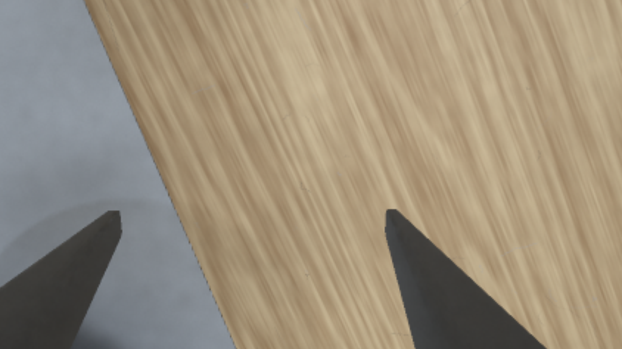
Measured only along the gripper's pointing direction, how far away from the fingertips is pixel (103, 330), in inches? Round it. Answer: 4 in or so.
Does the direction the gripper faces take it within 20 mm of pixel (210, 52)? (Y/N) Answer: N
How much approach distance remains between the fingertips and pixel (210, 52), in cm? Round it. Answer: 11 cm along the approach axis.
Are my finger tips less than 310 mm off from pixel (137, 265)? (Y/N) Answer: Y
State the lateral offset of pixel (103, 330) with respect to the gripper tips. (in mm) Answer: It comes to 80 mm to the left.
